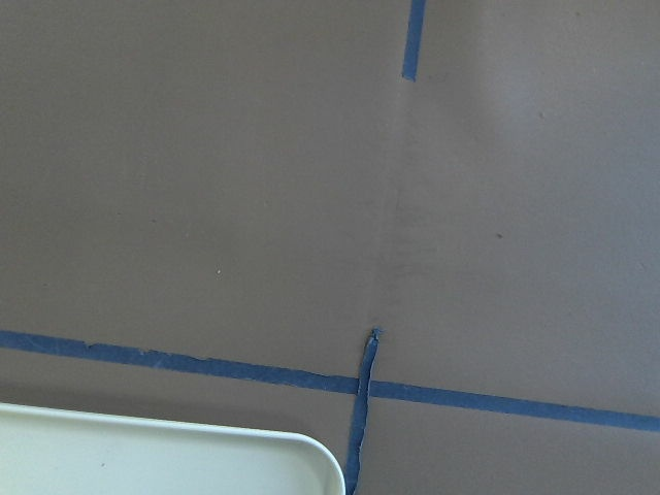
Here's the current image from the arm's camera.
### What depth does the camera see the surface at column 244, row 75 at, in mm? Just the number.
309

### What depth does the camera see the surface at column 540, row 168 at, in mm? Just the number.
334

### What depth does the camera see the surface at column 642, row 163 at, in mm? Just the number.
347

